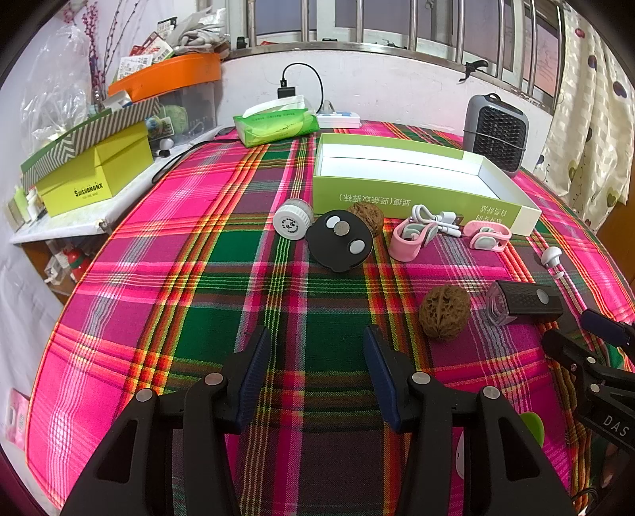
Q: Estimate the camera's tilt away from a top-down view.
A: approx. 47 deg
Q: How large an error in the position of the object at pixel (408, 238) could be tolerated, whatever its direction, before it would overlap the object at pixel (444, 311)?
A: approx. 4.2 cm
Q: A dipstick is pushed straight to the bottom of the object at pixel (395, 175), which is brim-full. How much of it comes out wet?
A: approx. 3.5 cm
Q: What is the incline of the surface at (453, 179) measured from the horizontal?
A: approx. 2 deg
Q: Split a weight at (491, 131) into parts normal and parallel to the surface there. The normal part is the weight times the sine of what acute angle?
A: approx. 8 deg
